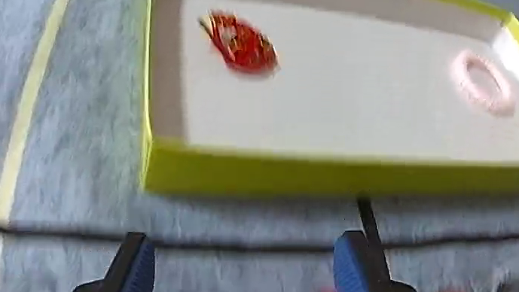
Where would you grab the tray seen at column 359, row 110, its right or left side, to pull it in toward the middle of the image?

left

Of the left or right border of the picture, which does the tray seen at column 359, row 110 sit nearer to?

right

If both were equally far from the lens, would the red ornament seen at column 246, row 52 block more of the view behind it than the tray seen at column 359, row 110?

no

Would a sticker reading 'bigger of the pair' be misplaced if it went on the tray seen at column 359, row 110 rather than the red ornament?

no

